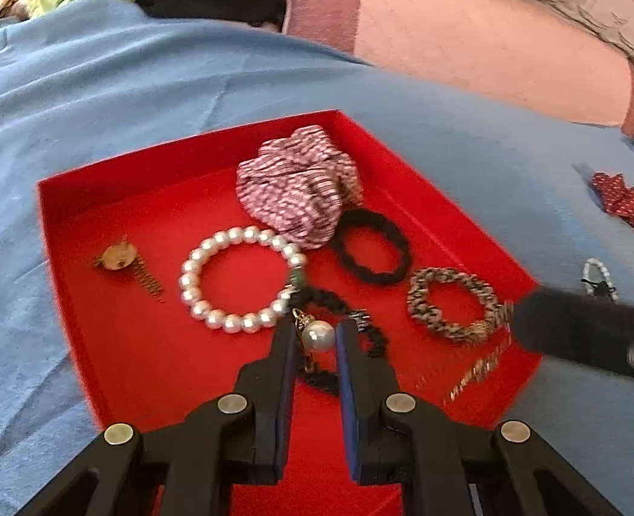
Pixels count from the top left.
depth from camera for the red tray at (78,217)
A. 0.138 m B. 0.095 m C. 0.200 m D. 0.290 m
C
depth from camera for the gold earring at (120,257)
A. 0.308 m B. 0.517 m C. 0.183 m
C
depth from camera for the blue bedsheet at (16,120)
A. 0.237 m B. 0.165 m C. 0.342 m D. 0.492 m
A
depth from camera for the surface at (603,409)
A. 0.185 m B. 0.323 m
A
depth from camera for the red scrunchie at (618,193)
A. 0.679 m B. 0.344 m C. 1.340 m D. 0.174 m
B
depth from camera for the surface at (270,143)
A. 0.137 m B. 0.410 m C. 0.709 m D. 0.237 m
D
What depth does the camera see the pink striped scrunchie at (300,188) at?
A. 0.038 m B. 0.118 m C. 0.067 m D. 0.210 m
D
I'm checking: the surface at (578,230) further than 0.2 m from the camera?
A. Yes B. No
A
